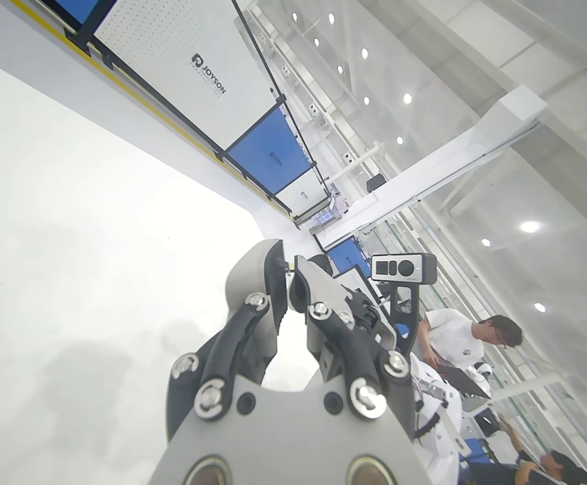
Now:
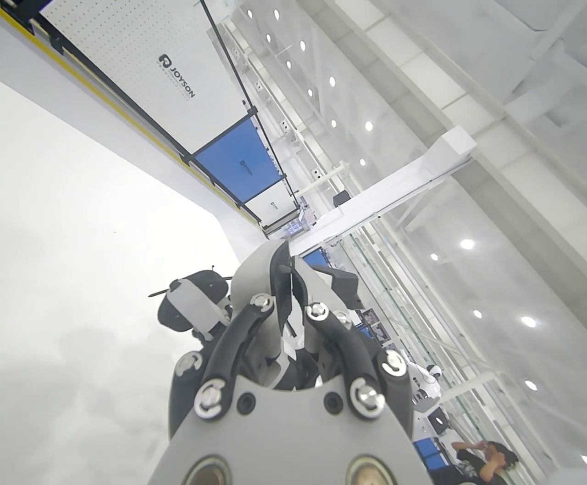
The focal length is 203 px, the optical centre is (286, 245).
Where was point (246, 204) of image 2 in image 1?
[277, 195]
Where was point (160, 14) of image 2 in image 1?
[191, 14]
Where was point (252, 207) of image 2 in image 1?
[282, 198]
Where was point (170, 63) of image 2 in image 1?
[202, 62]
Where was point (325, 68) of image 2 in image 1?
[356, 39]
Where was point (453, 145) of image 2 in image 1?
[514, 109]
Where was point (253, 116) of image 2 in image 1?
[282, 104]
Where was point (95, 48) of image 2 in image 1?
[138, 59]
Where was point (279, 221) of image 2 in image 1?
[309, 211]
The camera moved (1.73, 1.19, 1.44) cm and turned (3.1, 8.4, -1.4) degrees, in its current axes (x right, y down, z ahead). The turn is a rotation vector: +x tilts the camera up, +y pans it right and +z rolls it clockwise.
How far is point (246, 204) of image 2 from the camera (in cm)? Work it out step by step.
Same point in image 1: (277, 195)
Lens distortion: small
Corrected for the turn = (277, 195) rotated by (-3.1, -8.4, 1.4) degrees = (248, 205)
Parallax in x = 248 - 246 = 2 px, too small to triangulate
Depth ~ 310.1 cm
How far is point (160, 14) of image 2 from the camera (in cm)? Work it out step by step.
Same point in image 1: (191, 14)
Lens distortion: small
Corrected for the turn = (191, 14) rotated by (-3.1, -8.4, 1.4) degrees = (165, 18)
Parallax in x = 165 - 160 = 5 px, too small to triangulate
Depth ~ 118.5 cm
